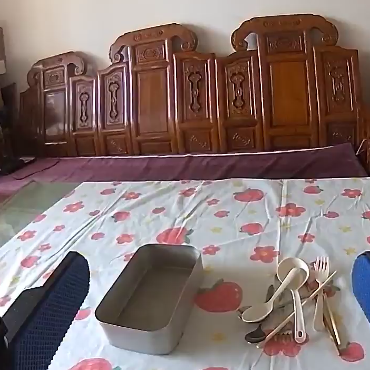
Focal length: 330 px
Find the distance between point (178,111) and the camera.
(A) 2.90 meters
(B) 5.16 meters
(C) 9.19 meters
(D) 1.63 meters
(D)
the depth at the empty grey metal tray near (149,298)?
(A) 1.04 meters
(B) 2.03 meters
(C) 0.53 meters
(C)
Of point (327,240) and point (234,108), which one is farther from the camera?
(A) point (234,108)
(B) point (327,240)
(A)
